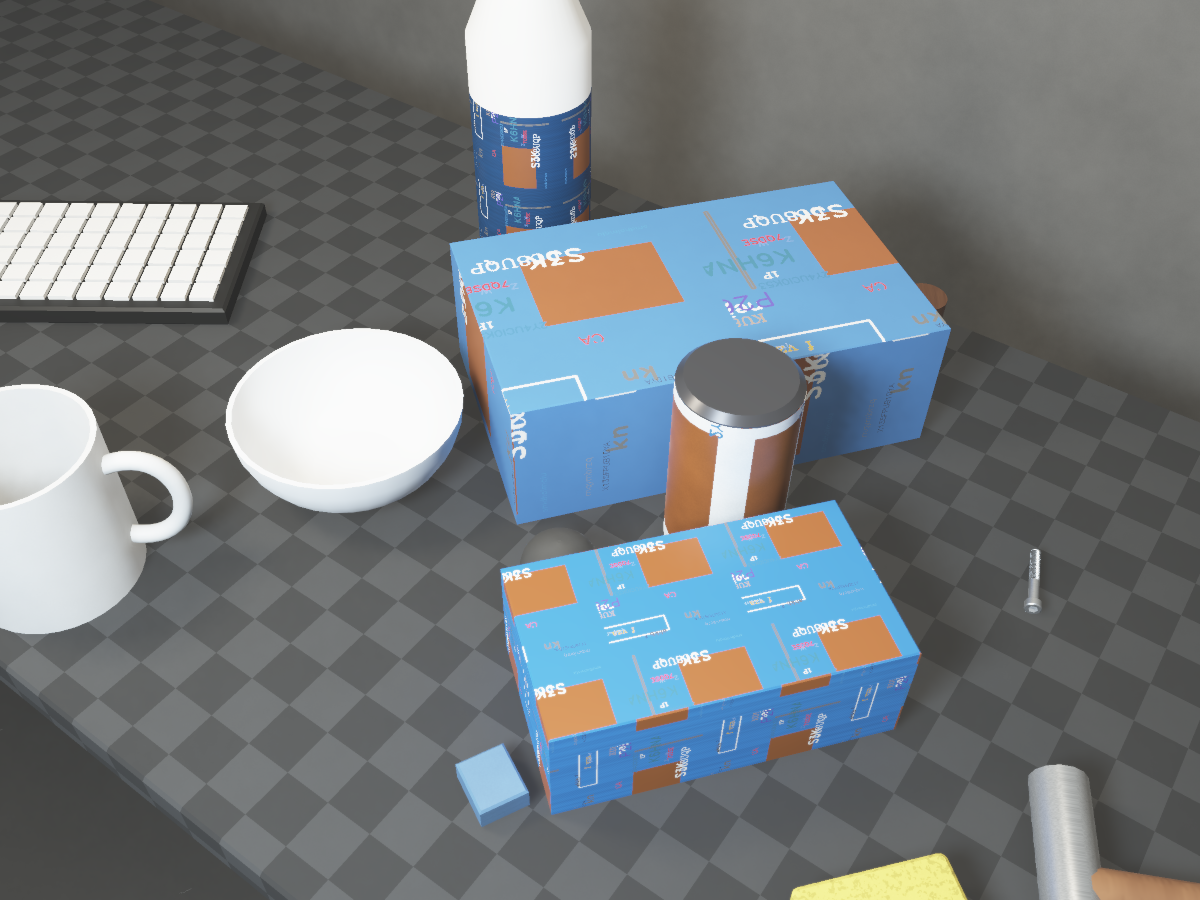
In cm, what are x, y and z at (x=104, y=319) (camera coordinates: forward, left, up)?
(79.2, 33.5, 8.8)

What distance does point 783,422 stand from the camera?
22.36 inches

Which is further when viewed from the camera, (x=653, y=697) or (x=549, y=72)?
(x=549, y=72)

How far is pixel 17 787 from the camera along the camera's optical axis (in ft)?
4.209

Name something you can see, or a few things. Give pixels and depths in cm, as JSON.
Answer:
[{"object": "bolt", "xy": [1034, 584], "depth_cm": 63.7}, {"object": "bowl", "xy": [346, 419], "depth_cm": 72.5}]

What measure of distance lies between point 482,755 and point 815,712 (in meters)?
0.158

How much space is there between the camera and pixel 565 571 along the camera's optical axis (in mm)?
566

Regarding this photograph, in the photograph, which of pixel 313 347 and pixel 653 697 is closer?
pixel 653 697

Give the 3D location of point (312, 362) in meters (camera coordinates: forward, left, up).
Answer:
(0.715, 0.176, 0.053)

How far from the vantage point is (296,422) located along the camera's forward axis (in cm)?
71.2

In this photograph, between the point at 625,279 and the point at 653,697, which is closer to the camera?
the point at 653,697

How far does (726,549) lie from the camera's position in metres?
0.576

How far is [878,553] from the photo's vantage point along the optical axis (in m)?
0.661

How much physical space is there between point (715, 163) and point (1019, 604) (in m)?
0.621

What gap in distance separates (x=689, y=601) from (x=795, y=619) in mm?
50

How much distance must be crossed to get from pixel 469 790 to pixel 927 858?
0.206 metres

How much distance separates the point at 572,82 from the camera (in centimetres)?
69.7

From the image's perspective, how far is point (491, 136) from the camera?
2.358 feet
